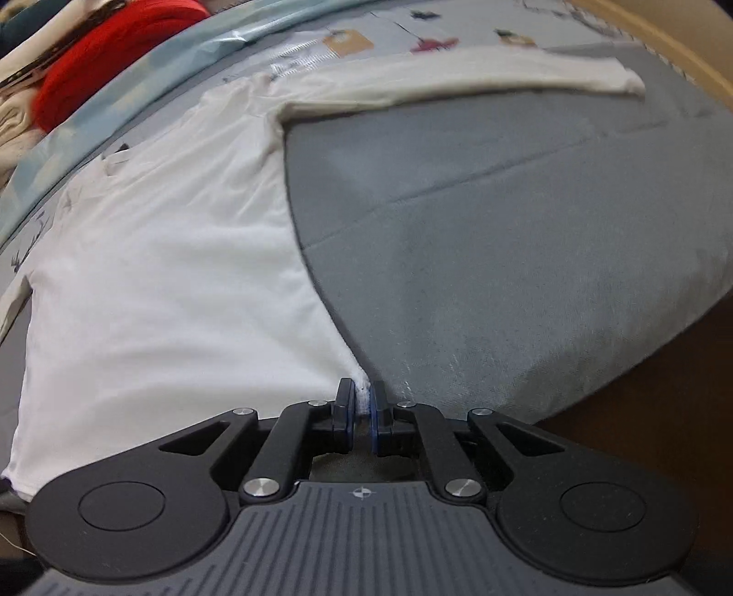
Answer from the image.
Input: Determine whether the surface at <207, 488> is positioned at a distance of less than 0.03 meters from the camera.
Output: no
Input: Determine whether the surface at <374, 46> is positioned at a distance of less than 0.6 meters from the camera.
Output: yes
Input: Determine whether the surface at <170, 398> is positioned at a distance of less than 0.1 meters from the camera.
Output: no
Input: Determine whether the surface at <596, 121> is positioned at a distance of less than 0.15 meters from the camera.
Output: no
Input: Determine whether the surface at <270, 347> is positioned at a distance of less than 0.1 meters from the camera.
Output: no
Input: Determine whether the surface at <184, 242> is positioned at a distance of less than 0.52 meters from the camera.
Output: yes
